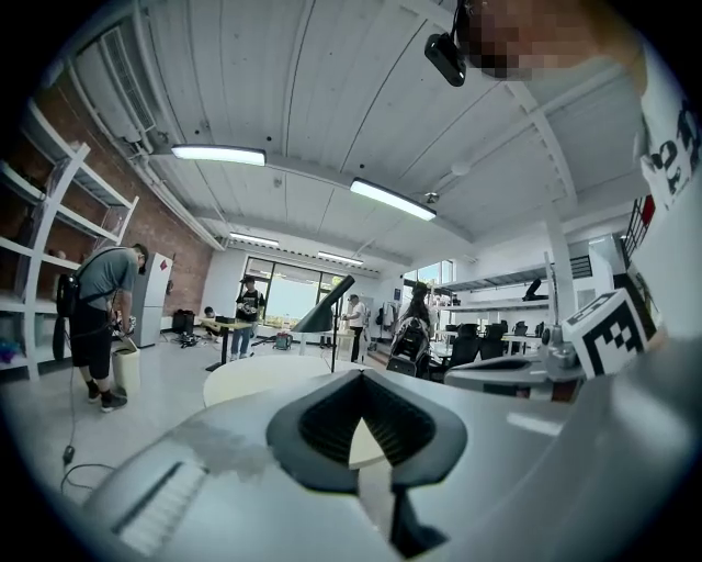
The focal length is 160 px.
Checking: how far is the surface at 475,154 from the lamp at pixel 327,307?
As the crow flies, the surface at 475,154 to the lamp at pixel 327,307 is 2.08 m.
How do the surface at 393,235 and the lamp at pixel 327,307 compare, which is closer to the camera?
Between the surface at 393,235 and the lamp at pixel 327,307, the lens is nearest to the lamp at pixel 327,307.
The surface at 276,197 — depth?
In this image, the depth of the surface at 276,197 is roughly 2.45 m.
